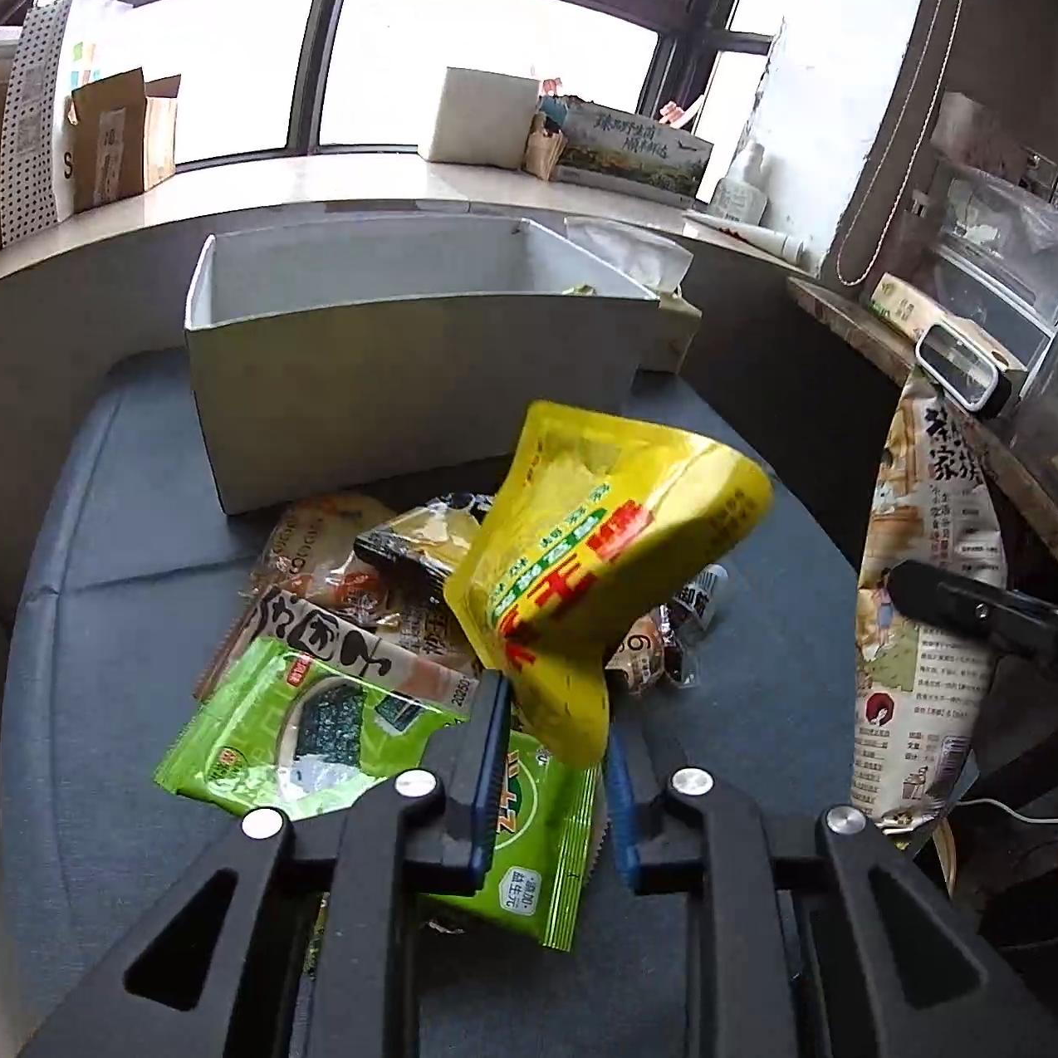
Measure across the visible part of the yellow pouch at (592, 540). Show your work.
Physical size ≈ 6.5 cm
Endpoints: (503, 674), (670, 426)
Size in pixels = √((670 - 503)² + (674 - 426)²) = 299 px
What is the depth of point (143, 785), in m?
0.151
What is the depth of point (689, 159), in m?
0.697
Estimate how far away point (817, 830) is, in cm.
6.5
